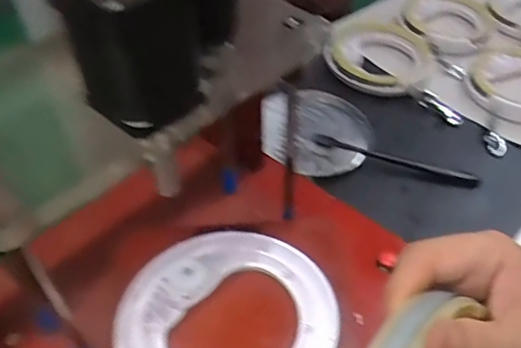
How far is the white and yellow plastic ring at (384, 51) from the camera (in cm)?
66.1
